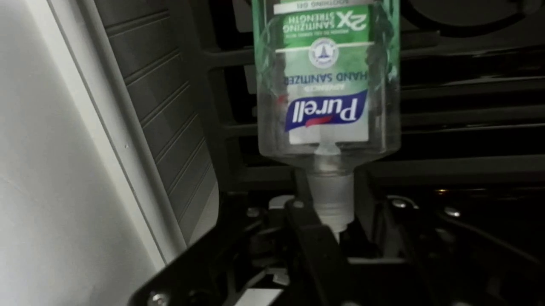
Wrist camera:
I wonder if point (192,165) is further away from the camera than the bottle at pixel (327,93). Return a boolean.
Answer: true
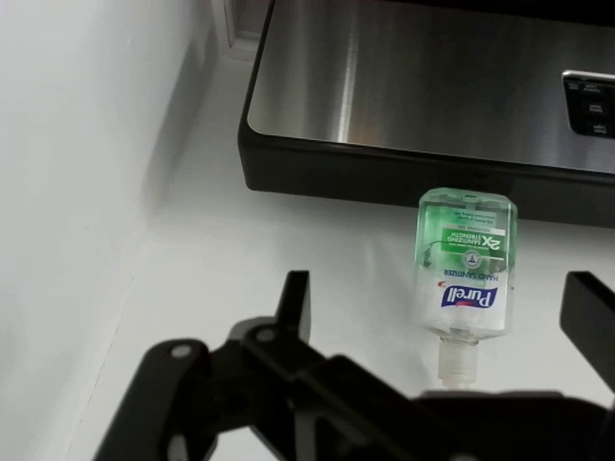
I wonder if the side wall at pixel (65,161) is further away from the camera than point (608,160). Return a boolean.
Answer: false
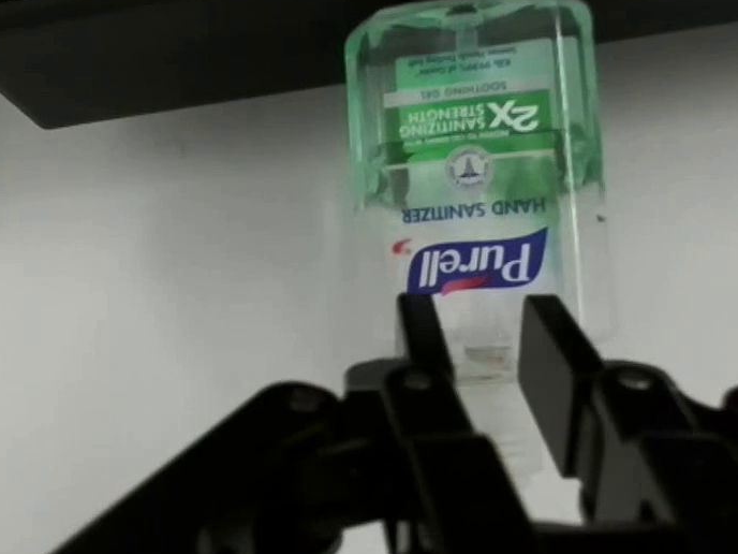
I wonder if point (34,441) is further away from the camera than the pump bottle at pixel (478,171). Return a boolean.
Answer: true
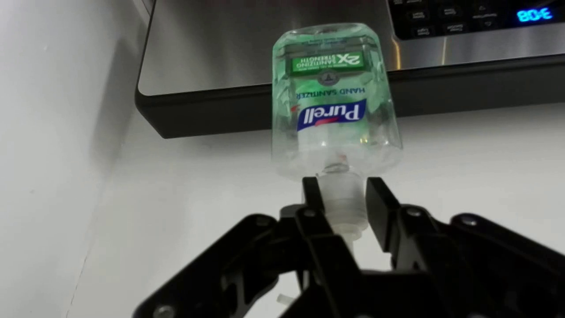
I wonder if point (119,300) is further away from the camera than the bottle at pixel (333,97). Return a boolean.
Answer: true
